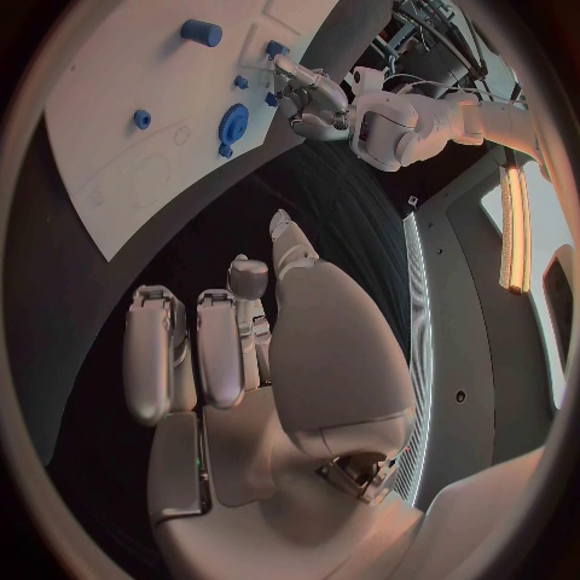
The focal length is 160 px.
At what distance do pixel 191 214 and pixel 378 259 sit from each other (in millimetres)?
1352

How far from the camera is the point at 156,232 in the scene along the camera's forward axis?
22.2 centimetres

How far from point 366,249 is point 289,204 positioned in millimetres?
710

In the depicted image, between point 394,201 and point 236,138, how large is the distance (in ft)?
10.561

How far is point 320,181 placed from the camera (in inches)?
41.59

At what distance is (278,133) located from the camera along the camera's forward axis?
0.381m

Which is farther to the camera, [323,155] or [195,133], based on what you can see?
[323,155]

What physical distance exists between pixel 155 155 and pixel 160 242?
0.155 m

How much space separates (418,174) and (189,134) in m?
3.406

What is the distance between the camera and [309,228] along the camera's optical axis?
31.44 inches

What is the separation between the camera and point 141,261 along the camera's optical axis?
0.222 m

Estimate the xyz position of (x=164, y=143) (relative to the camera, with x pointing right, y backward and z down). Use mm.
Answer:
(-140, -128, -136)

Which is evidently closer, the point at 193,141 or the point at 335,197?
the point at 193,141

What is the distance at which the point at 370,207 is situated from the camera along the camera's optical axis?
1537 millimetres

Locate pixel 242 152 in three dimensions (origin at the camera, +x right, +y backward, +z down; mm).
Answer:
(-95, -303, -241)

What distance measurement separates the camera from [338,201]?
1.119 metres

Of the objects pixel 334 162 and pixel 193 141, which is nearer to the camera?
pixel 193 141

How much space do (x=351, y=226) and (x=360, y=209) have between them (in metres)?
0.394

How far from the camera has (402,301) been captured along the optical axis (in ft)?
4.369

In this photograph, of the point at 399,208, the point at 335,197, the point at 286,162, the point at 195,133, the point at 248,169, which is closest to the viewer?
the point at 195,133

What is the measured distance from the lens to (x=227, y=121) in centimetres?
18.3

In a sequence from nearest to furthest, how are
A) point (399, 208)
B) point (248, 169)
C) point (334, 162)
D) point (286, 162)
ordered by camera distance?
1. point (248, 169)
2. point (286, 162)
3. point (334, 162)
4. point (399, 208)

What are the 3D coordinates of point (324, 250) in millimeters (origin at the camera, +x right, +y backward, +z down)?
(200, -814, -161)
